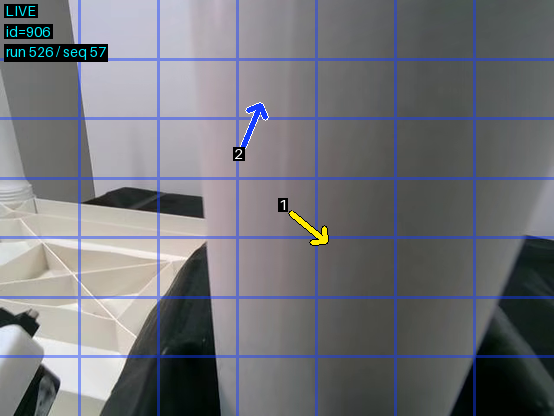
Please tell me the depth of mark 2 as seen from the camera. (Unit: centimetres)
4.9
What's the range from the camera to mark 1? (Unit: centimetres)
5.2
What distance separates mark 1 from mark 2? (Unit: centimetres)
2.2
